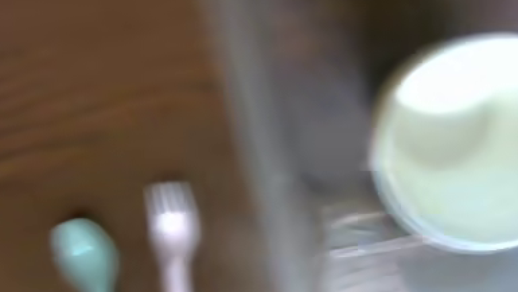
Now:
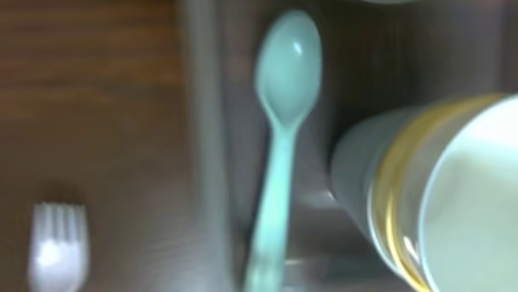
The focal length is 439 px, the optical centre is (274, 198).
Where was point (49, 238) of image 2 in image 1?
[159, 211]
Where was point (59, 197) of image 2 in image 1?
[168, 175]
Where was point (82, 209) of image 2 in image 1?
[187, 184]
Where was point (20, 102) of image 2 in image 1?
[130, 111]
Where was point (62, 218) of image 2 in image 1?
[172, 195]
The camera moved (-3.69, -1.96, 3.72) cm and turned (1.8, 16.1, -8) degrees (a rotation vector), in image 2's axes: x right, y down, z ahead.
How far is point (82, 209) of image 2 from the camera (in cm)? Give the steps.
Match in image 1: (187, 184)
Lens distortion: small
Without the rotation = (187, 184) rotated by (-1.8, -16.1, 8) degrees = (50, 175)
Parallax in y = 175 - 209 = -34 px
Pixels from centre = 175 - 198 = -23 px
Depth = (focal length × move down - pixels from centre × move ahead) / parallax = (439 × (-1.96) - (-23) × 3.72) / (-34) = (-860.44 - (-85.56)) / (-34) = -774.88 / (-34) = 22.8 cm
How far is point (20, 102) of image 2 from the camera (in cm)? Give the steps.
Match in image 1: (130, 111)
Lens distortion: small
Without the rotation = (130, 111) rotated by (-1.8, -16.1, 8) degrees = (-7, 83)
Parallax in x = -7 - 20 = -27 px
Pixels from centre = -7 - 274 = -281 px
Depth = (focal length × move right - pixels from centre × move ahead) / parallax = (439 × (-3.69) - (-281) × 3.72) / (-27) = (-1619.91 - (-1045.32)) / (-27) = -574.59 / (-27) = 21.3 cm
